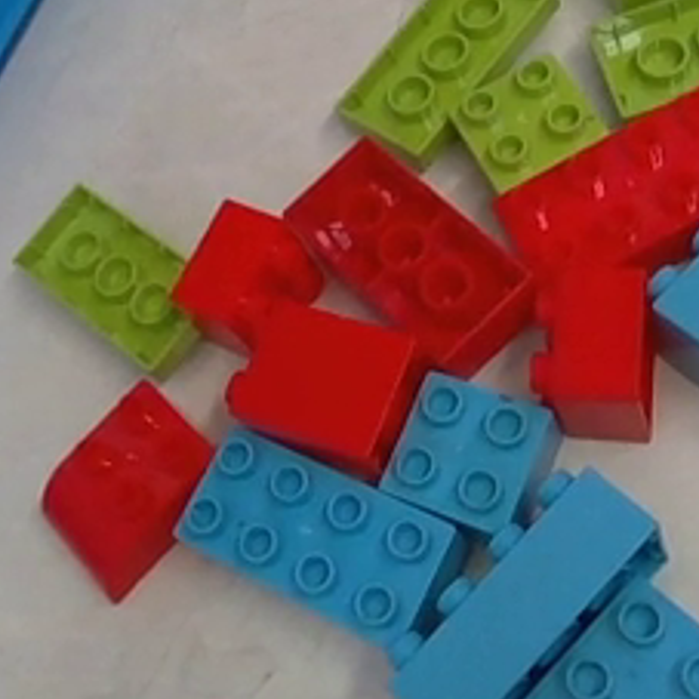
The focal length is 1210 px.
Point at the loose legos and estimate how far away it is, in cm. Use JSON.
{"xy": [568, 389], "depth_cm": 26.7}
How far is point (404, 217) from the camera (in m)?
0.316
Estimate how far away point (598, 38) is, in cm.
32.7
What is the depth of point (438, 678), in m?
0.247
